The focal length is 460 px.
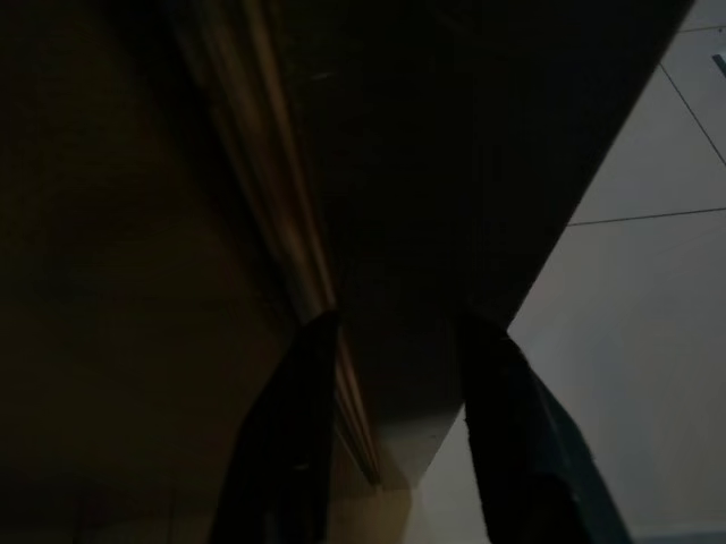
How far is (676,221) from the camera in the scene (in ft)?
2.93

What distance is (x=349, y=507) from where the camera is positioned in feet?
2.41

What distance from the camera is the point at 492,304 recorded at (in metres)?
0.11

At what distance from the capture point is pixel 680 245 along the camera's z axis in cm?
88.0

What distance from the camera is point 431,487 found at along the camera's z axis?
735 millimetres

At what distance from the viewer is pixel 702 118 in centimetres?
95.8

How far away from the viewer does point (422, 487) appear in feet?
2.42

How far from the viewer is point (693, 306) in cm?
84.1
